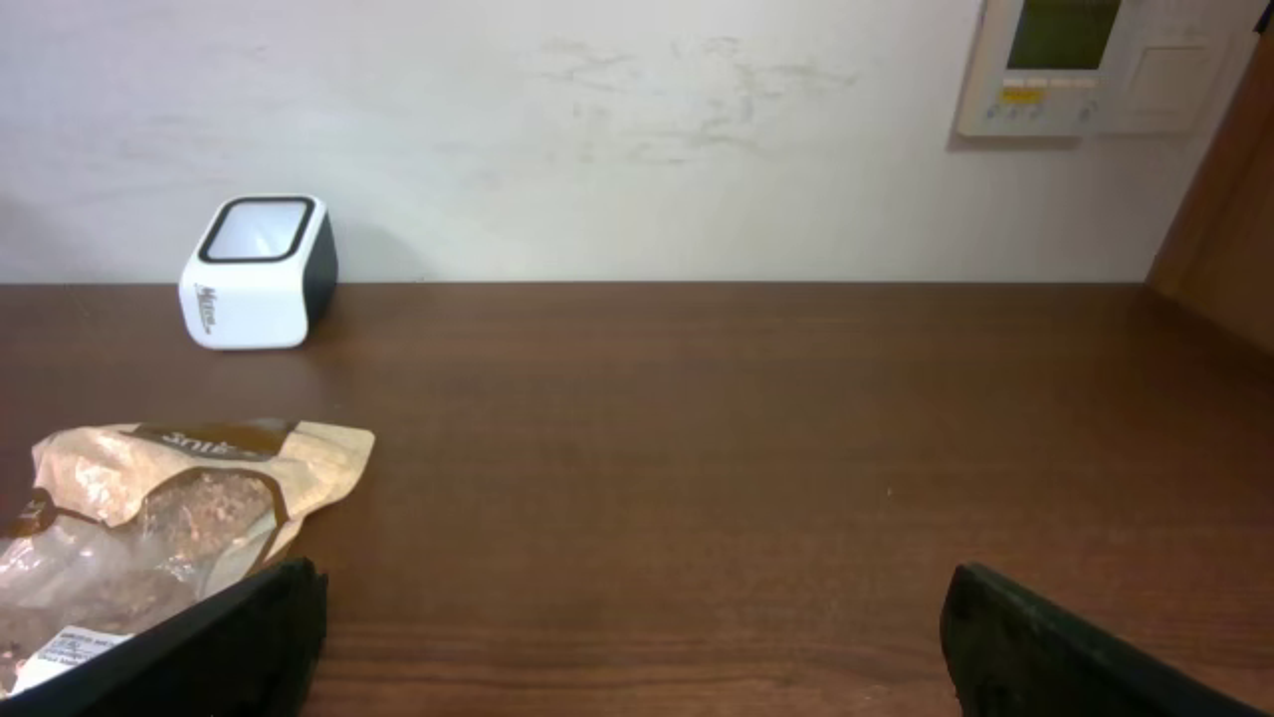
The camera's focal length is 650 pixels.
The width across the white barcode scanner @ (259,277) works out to twelve centimetres.
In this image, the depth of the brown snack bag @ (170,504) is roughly thirty centimetres.
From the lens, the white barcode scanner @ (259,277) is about forty-eight centimetres away.
